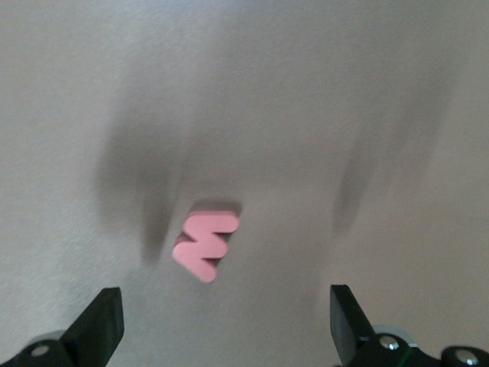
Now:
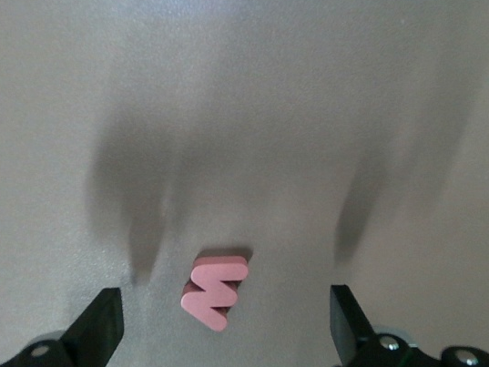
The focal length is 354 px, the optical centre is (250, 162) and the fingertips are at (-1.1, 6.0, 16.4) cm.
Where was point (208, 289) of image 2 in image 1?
[200, 239]
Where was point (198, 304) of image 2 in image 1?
[189, 255]
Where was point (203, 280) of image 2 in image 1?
[195, 230]
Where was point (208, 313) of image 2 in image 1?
[198, 264]
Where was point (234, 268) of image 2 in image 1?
[225, 220]
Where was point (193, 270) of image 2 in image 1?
[186, 220]
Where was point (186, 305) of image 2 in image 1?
[177, 255]
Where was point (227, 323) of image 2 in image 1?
[216, 275]
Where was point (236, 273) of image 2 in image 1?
[227, 225]
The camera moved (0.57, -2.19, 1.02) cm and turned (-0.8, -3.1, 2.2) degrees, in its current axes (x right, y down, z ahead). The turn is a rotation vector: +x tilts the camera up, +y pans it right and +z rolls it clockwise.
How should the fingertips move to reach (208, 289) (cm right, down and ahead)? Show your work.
Match in image 1: (200, 239)
Lens distortion: small
Without the rotation = (200, 239) rotated by (0.8, 3.1, -2.2) degrees = (222, 235)
Shift in y = 235 - 289 = -54 px
Pixels from centre = 235 - 162 = 73 px
Depth = (focal length * move down - pixels from centre * move ahead) / shift = (354 * (-2.19) - 73 * 1.02) / (-54) = (-775.26 - 74.46) / (-54) = -849.72 / (-54) = 15.7 cm
Right of the camera = (x - centre x) * depth / focal length = (208 - 250) * 15.7 / 354 = -1.9 cm
Down from the camera = (y - centre y) * depth / focal length = (289 - 162) * 15.7 / 354 = 5.6 cm
Offset = (right, down, depth) - fingertips = (-1.9, 5.6, 15.7) - (-1.1, 6.0, 16.4) = (-0.8, -0.4, -0.7) cm
If I closed now, would that point be between the fingertips? yes
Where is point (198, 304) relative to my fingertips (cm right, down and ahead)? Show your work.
Match in image 1: (189, 255)
Lens distortion: small
Without the rotation = (189, 255) rotated by (0.8, 3.1, -2.2) degrees = (212, 251)
Shift in y = 251 - 304 = -53 px
Pixels from centre = 251 - 162 = 89 px
Depth = (focal length * move down - pixels from centre * move ahead) / shift = (354 * (-2.19) - 89 * 1.02) / (-53) = (-775.26 - 90.78) / (-53) = -866.04 / (-53) = 16.3 cm
Right of the camera = (x - centre x) * depth / focal length = (198 - 250) * 16.3 / 354 = -2.4 cm
Down from the camera = (y - centre y) * depth / focal length = (304 - 162) * 16.3 / 354 = 6.5 cm
Offset = (right, down, depth) - fingertips = (-2.4, 6.5, 16.3) - (-1.1, 6.0, 16.4) = (-1.3, 0.5, -0.1) cm
If I closed now, would that point be between the fingertips? yes
